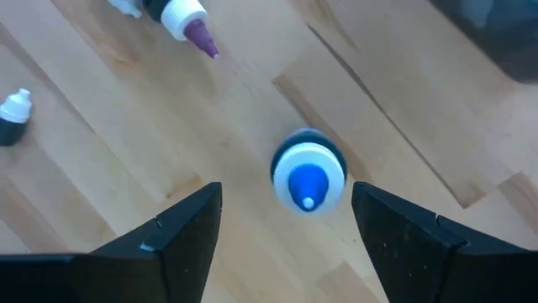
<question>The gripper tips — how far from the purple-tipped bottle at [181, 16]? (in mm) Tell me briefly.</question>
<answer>My estimate: 135 mm.</answer>
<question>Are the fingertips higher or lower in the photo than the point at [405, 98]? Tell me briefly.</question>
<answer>The fingertips are lower in the photo.</answer>
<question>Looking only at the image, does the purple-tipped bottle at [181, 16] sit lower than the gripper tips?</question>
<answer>No.</answer>
